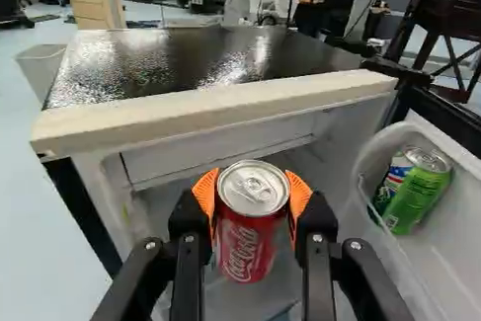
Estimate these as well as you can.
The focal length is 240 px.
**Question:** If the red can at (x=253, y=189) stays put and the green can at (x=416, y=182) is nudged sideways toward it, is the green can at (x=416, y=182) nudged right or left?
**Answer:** left

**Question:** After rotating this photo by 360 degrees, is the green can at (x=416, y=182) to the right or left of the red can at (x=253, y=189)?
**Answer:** right

